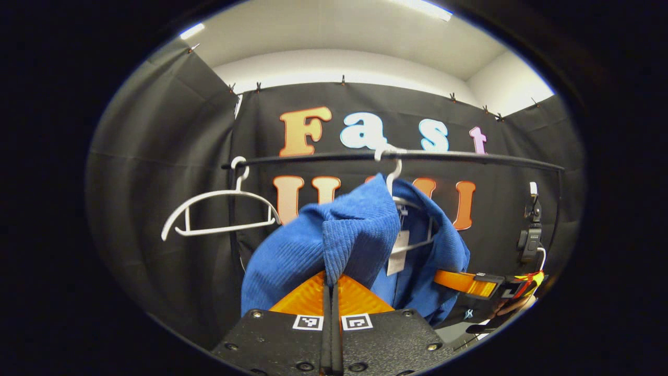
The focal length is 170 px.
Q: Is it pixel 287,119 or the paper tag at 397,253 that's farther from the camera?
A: pixel 287,119
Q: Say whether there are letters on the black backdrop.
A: Yes, there are.
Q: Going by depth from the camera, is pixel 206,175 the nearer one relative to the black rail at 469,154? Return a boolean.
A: false
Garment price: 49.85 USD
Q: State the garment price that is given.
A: The garment price is 49.85 USD.
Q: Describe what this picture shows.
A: A gripper with orange fingers is at a blue corduroy garment hanging on a black rail, beside an empty white hanger and in front of a black backdrop with colorful letters.
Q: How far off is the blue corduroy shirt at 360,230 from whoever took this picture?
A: 12.9 centimetres
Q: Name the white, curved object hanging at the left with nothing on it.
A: It is a clothes hanger.
